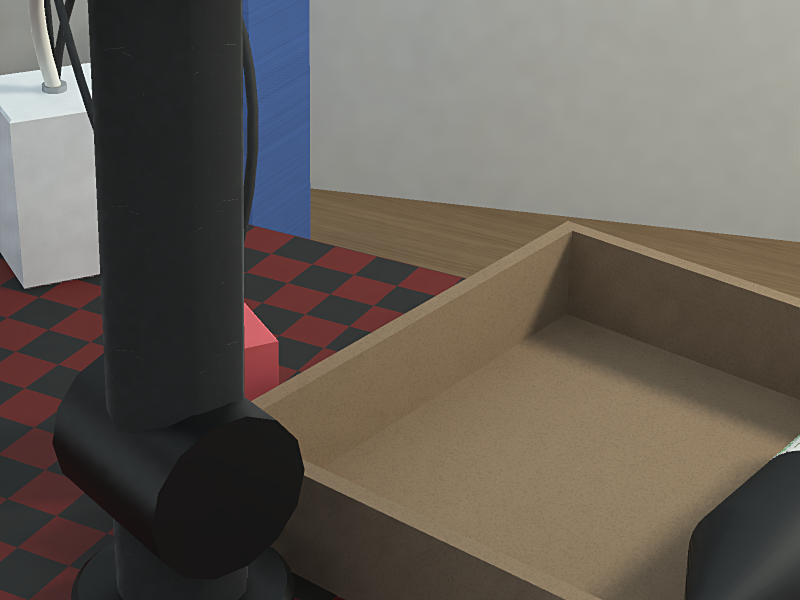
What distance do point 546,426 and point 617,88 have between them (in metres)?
2.314

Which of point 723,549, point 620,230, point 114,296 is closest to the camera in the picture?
point 114,296

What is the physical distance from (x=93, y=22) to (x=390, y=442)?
1.492 ft

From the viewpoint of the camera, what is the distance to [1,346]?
4.373ft

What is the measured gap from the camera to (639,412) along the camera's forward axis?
1260 millimetres

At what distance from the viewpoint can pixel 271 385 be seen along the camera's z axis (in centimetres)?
115.5

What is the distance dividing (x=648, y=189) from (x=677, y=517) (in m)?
2.461

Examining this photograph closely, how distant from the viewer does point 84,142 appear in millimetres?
1382

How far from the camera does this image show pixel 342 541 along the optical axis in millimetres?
1048

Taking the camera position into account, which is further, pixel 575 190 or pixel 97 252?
pixel 575 190

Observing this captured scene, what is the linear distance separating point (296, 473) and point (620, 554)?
0.246 m

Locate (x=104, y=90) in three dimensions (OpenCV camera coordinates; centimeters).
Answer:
(-14.3, -10.1, 85.9)

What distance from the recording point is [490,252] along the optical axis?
346.8 cm

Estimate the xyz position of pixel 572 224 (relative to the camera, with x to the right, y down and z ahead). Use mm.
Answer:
(133, -58, 1367)

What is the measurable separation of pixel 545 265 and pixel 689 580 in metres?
0.399

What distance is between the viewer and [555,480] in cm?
118.0

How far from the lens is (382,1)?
3502 millimetres

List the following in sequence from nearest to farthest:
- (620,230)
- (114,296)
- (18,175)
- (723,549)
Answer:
(114,296)
(723,549)
(18,175)
(620,230)

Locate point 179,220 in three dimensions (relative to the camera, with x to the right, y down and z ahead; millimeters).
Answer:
(-109, -39, 878)

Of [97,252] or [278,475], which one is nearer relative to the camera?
[278,475]

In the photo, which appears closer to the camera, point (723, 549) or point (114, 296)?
point (114, 296)

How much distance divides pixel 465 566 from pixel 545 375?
337 mm

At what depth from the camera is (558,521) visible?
1138mm
